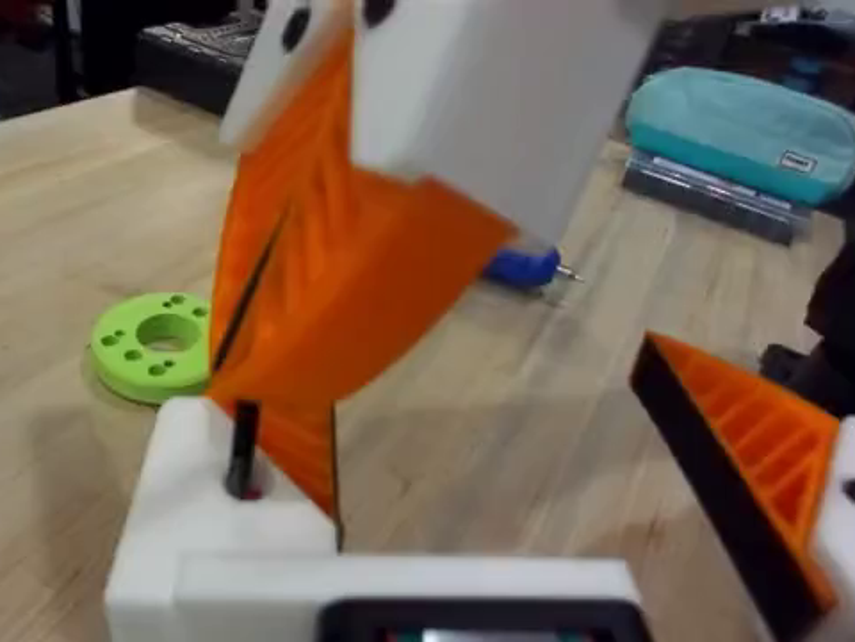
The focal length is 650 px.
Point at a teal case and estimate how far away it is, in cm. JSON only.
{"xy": [722, 122], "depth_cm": 71.4}
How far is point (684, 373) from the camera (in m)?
0.120
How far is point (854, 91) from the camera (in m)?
1.371
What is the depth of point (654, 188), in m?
0.735
